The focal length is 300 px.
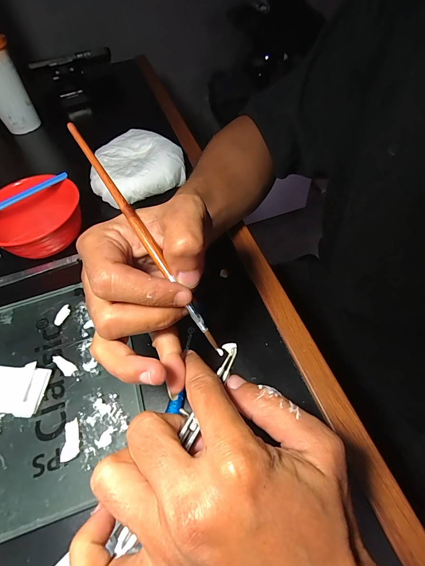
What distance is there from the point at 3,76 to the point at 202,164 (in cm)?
40.0

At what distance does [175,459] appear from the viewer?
5.29 inches

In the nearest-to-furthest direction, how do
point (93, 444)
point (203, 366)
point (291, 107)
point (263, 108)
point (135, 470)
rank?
point (135, 470)
point (203, 366)
point (93, 444)
point (291, 107)
point (263, 108)

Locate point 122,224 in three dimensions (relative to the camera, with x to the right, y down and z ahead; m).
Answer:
(-0.056, -0.037, 0.189)

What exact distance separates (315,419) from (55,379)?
0.223 metres

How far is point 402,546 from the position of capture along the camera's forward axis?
0.187m

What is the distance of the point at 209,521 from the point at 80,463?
15.0 cm

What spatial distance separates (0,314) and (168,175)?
9.71 inches

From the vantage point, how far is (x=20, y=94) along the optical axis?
49.2 cm

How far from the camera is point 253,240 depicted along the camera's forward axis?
0.344 m

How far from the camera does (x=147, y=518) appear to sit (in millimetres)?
128

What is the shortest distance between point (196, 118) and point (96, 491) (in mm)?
1291

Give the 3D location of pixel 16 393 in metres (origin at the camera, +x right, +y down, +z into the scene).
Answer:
(-0.162, 0.092, 0.247)

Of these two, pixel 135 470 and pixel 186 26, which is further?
pixel 186 26

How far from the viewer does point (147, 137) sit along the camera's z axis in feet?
1.338

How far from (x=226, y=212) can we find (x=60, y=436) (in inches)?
9.56

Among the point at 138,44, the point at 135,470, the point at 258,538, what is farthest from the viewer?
the point at 138,44

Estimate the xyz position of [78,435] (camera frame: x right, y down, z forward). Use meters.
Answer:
(-0.104, 0.119, 0.233)

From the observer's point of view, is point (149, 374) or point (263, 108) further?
point (263, 108)

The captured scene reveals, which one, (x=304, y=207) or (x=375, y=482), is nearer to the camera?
(x=375, y=482)

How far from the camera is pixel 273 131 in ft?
1.089

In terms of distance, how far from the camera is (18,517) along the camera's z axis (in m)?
0.211

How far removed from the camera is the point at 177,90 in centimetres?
107.2
